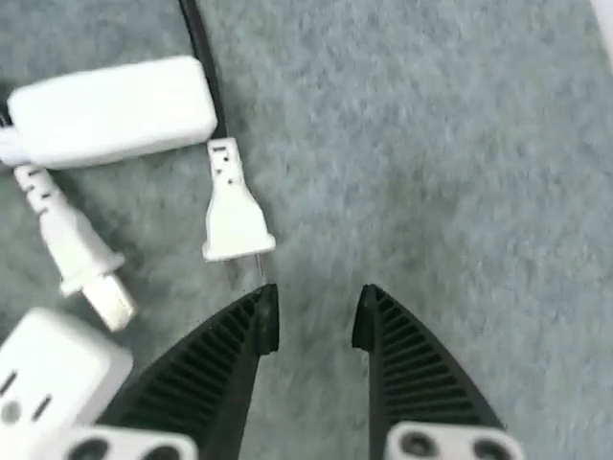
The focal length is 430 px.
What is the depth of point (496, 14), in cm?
19.6
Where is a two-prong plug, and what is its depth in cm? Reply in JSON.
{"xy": [235, 217], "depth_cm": 14.6}
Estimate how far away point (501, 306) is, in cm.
21.1
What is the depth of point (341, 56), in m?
0.169
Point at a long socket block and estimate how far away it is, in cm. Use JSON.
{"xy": [110, 106], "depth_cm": 11.7}
